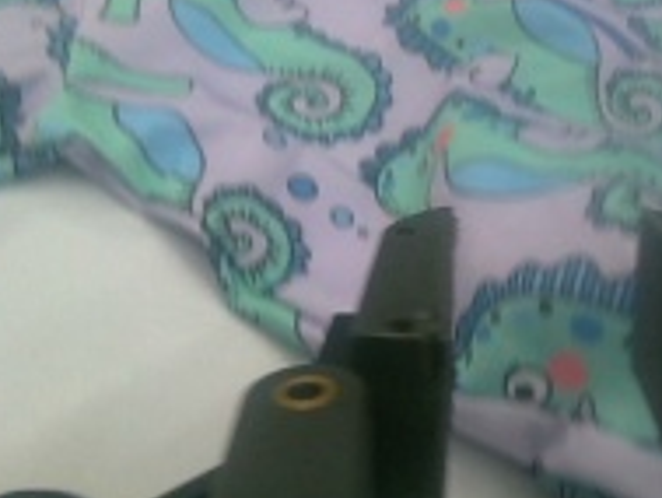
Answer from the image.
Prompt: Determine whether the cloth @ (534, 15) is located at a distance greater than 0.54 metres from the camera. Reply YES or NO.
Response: NO.

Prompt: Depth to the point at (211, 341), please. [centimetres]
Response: 18.0 centimetres.

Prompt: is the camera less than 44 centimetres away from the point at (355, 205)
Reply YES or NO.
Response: YES.

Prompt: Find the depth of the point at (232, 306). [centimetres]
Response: 18.6 centimetres.

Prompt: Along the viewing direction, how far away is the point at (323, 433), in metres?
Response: 0.068 metres.

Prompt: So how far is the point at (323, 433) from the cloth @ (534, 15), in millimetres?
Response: 225 millimetres.

